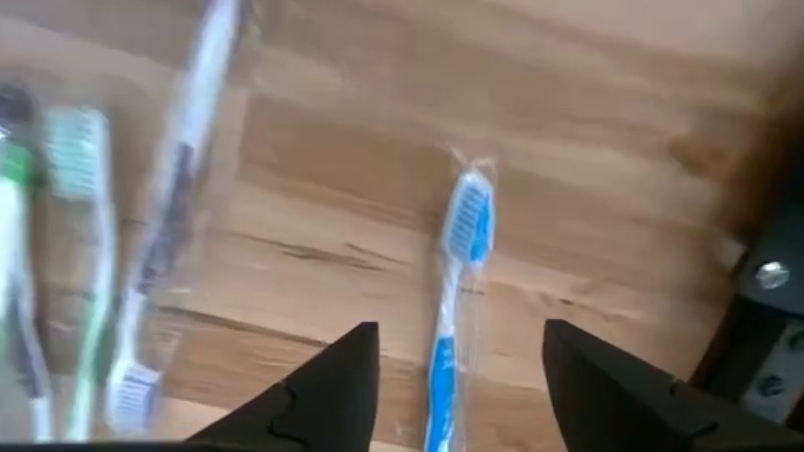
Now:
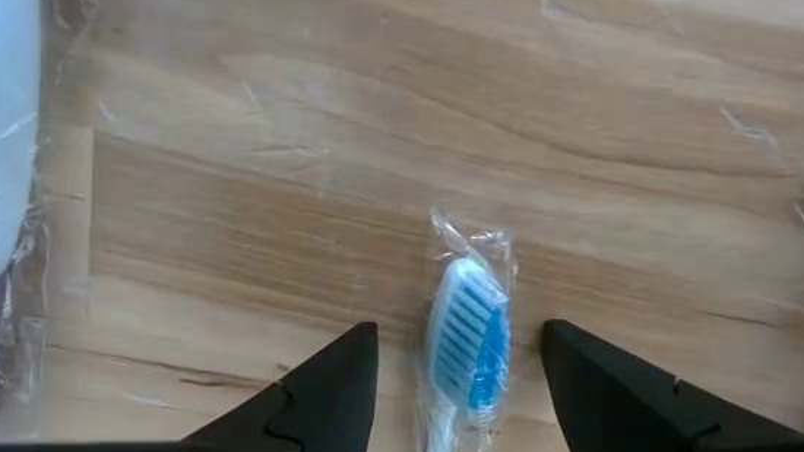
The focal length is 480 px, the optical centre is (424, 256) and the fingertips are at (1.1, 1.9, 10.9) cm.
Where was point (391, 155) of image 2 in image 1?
[426, 111]
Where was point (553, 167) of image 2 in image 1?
[520, 121]
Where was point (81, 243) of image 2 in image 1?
[232, 162]
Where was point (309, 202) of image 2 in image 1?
[376, 139]
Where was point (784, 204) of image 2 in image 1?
[656, 149]
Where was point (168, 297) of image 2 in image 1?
[282, 197]
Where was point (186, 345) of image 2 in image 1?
[291, 230]
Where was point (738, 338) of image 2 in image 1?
[631, 232]
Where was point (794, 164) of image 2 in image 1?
[662, 126]
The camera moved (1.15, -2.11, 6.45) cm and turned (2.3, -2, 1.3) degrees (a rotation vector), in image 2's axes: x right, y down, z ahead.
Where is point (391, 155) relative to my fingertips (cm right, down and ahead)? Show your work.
Match in image 1: (426, 111)
Lens distortion: small
Without the rotation = (426, 111) rotated by (-2.3, 2, -1.3) degrees = (440, 132)
Parallax in x = 440 - 391 = 49 px
Pixels from centre = 440 - 424 = 16 px
Depth = (focal length · move right - pixels from centre · move ahead) / parallax = (480 · 1.15 - 16 · 6.45) / 49 = (552 - 103.2) / 49 = 448.8 / 49 = 9.2 cm
Right of the camera = (x - centre x) · depth / focal length = (391 - 424) · 9.2 / 480 = -0.6 cm
Down from the camera = (y - centre y) · depth / focal length = (155 - 256) · 9.2 / 480 = -1.9 cm
Offset = (right, down, depth) - fingertips = (-0.6, -1.9, 9.2) - (1.1, 1.9, 10.9) = (-1.7, -3.8, -1.7) cm
Would closing now pinch that exact spot? no
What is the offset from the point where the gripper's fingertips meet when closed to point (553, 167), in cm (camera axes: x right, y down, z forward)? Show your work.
Match in image 1: (520, 121)
Lens distortion: small
Without the rotation = (520, 121) rotated by (-2.3, 2, -1.3) degrees = (534, 138)
Parallax in y = 138 - 167 = -29 px
Pixels from centre = 138 - 256 = -118 px
Depth = (focal length · move down - pixels from centre · move ahead) / parallax = (480 · (-2.11) - (-118) · 6.45) / (-29) = (-1012.8 - (-761.1)) / (-29) = -251.7 / (-29) = 8.7 cm
Right of the camera = (x - centre x) · depth / focal length = (553 - 424) · 8.7 / 480 = 2.3 cm
Down from the camera = (y - centre y) · depth / focal length = (167 - 256) · 8.7 / 480 = -1.6 cm
Offset = (right, down, depth) - fingertips = (2.3, -1.6, 8.7) - (1.1, 1.9, 10.9) = (1.2, -3.5, -2.2) cm
Would closing now pinch that exact spot? no
